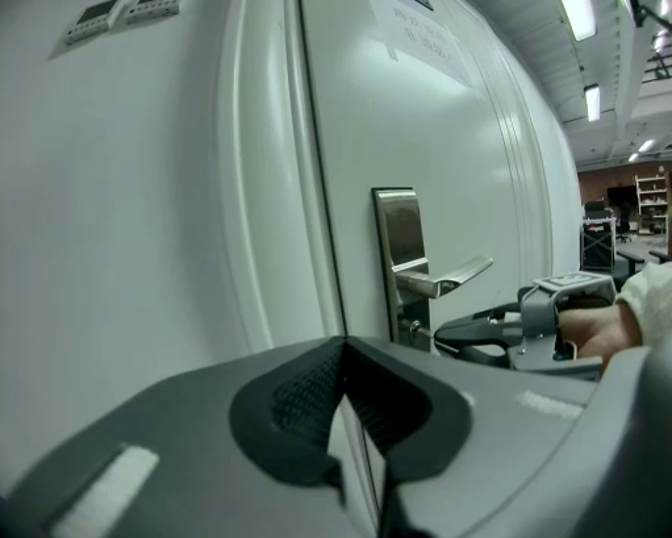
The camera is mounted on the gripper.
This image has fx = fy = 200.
the lock plate at (400, 237) → the surface at (525, 244) length:
0.53 metres
camera-nearest of the lock plate at (400, 237) and the surface at (218, 301):
the surface at (218, 301)
range to the surface at (525, 244):
0.45 metres
3D distance between the surface at (221, 174) and the surface at (307, 233):
0.10 metres
